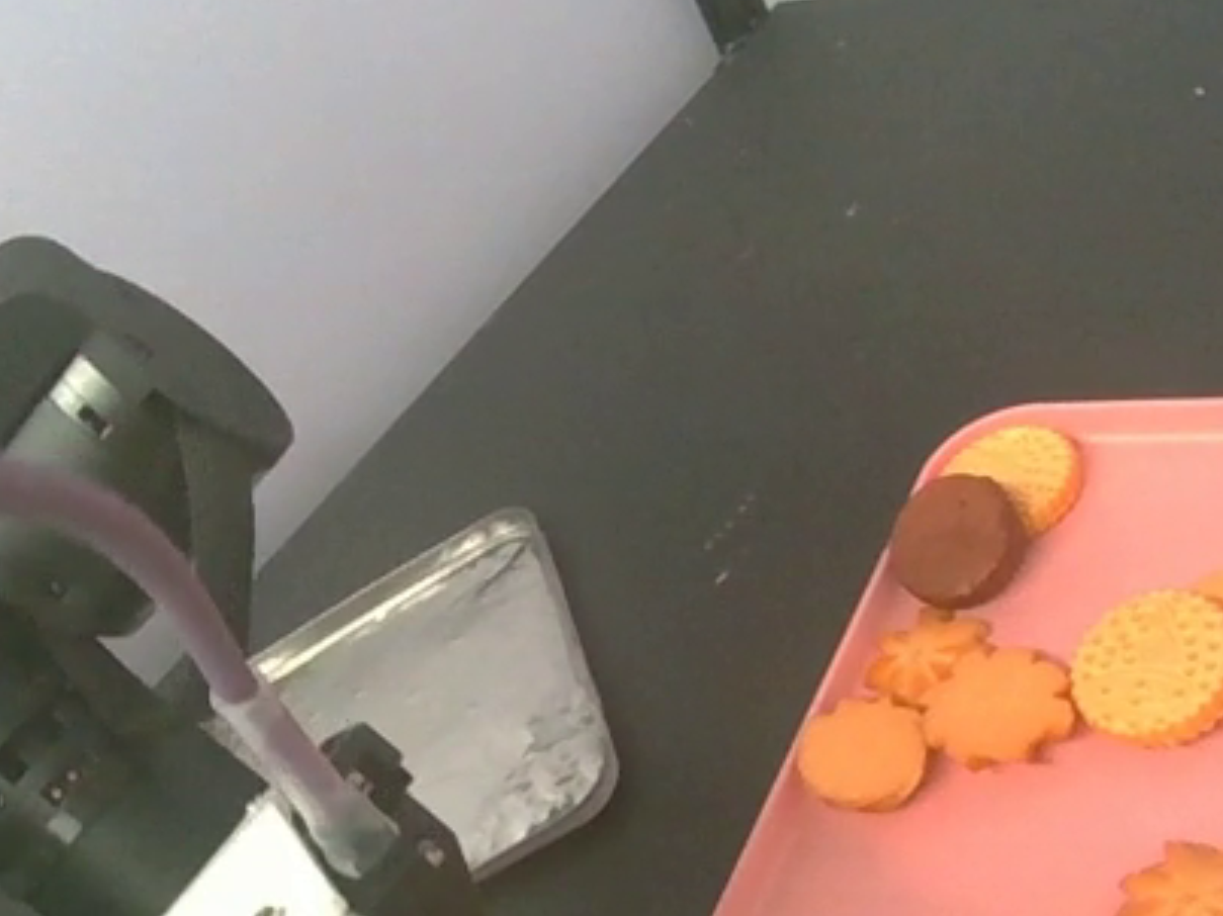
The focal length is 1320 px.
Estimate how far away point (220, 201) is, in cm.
70.1
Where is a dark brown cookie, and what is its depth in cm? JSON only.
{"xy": [954, 550], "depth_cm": 42.1}
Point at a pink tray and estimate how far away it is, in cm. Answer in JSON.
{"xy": [963, 884], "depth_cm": 36.9}
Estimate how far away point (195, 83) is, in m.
0.68
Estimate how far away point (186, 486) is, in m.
0.26
